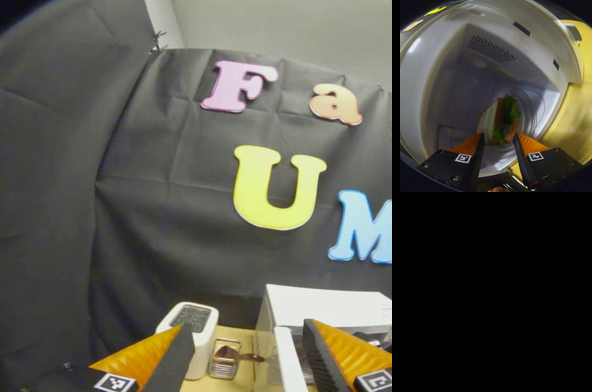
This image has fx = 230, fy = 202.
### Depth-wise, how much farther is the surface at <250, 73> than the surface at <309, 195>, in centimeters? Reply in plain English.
Looks like 13.3 centimeters.

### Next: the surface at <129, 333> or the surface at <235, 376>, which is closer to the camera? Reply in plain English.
The surface at <235, 376> is closest.

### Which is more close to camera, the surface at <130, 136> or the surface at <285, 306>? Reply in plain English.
The surface at <285, 306> sits closer.

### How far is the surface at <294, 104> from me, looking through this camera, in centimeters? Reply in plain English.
Depth: 86.9 centimeters.

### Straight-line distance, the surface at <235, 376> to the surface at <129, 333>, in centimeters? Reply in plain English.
Best guess: 51.5 centimeters.

